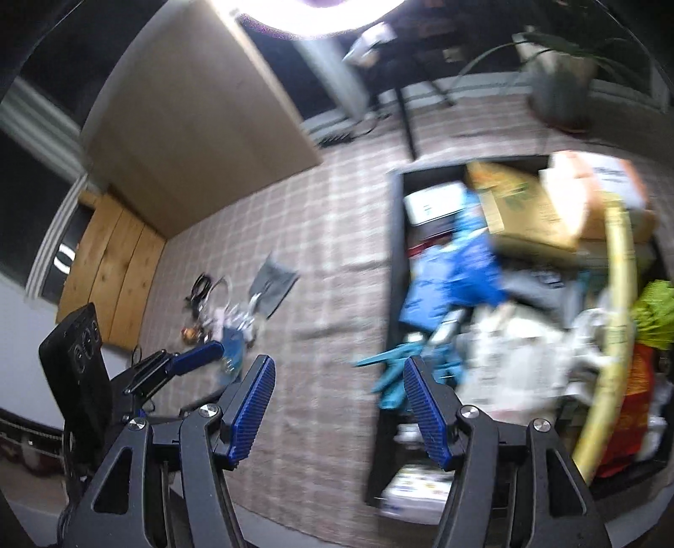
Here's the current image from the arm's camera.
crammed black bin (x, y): (394, 253)
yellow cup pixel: Not visible
